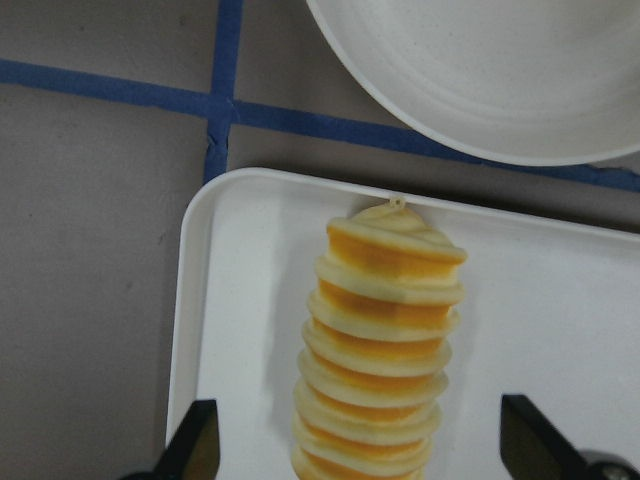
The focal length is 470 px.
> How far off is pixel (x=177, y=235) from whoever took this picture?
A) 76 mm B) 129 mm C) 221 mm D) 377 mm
C
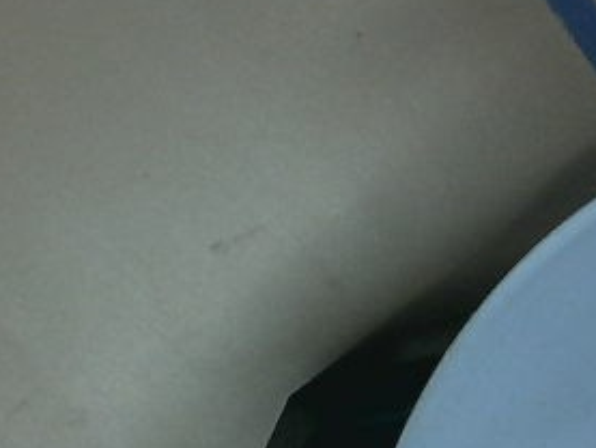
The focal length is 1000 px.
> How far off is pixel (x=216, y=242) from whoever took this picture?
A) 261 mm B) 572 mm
A
